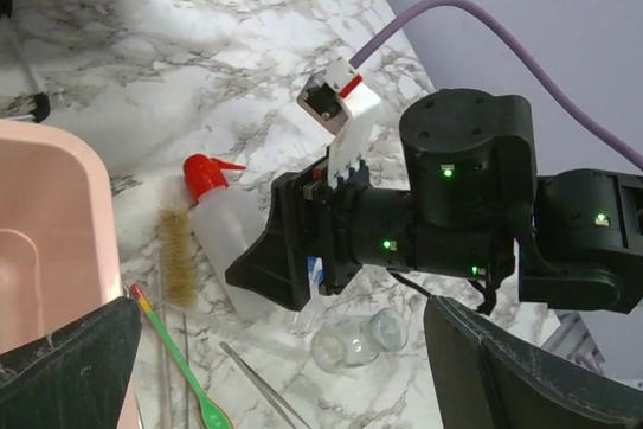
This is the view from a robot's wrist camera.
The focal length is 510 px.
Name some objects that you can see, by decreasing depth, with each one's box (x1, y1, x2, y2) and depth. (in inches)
- clear glass jar: [311, 308, 409, 373]; 18.4 in
- clear plastic tube: [161, 302, 309, 363]; 17.8 in

